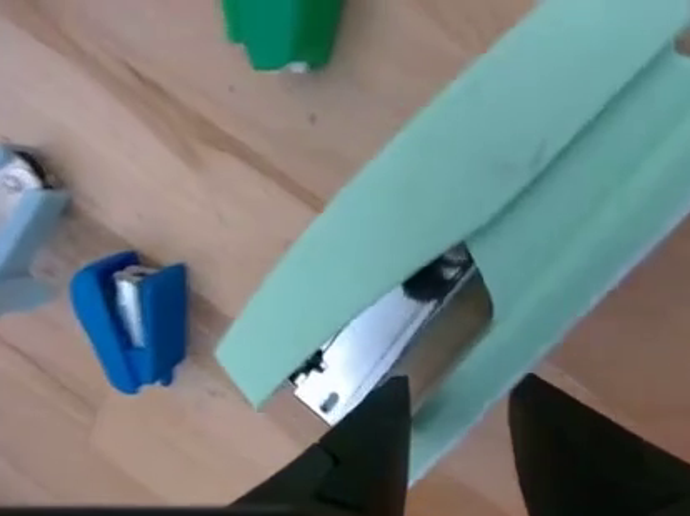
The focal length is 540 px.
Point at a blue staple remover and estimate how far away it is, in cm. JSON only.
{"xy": [127, 297], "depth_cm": 14.9}
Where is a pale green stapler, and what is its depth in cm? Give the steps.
Location: (567, 150)
Endpoints: (420, 114), (602, 297)
Span in the image = √((602 − 420)² + (297 − 114)²) = 258 px
Physical span ≈ 4.6 cm
Depth = focal length × physical span / span in the image = 540 × 4.6 / 258 = 9.6 cm
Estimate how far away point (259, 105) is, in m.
0.14
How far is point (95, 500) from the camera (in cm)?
23.7
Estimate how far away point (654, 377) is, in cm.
12.7
